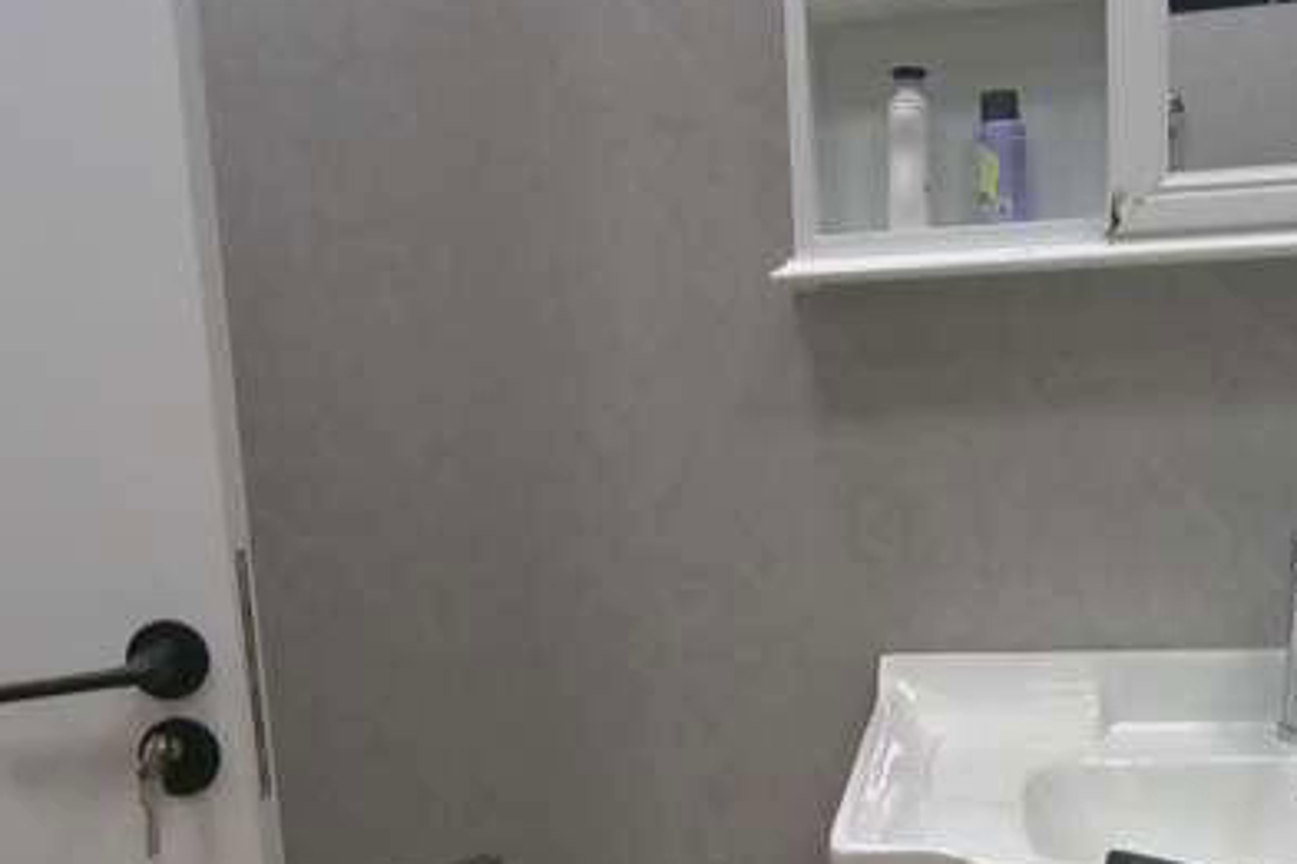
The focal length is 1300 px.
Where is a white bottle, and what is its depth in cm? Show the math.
Position in the image: (908, 107)
Endpoints: (909, 67), (909, 226)
Apparent size = 226 - 67 = 159 px
True size ≈ 13.9 cm
Distance = focal length · true size / apparent size = 1300 · 13.9 / 159 = 113.6 cm
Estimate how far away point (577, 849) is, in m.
1.40
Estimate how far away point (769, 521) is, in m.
1.29
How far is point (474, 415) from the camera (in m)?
1.33
